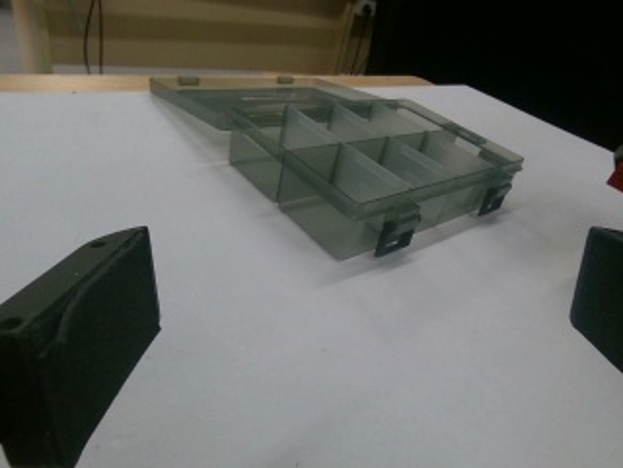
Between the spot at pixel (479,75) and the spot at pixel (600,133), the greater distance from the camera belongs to the spot at pixel (479,75).
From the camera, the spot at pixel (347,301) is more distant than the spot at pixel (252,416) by 6.2 cm.
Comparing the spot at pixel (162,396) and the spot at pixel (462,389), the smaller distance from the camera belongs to the spot at pixel (162,396).
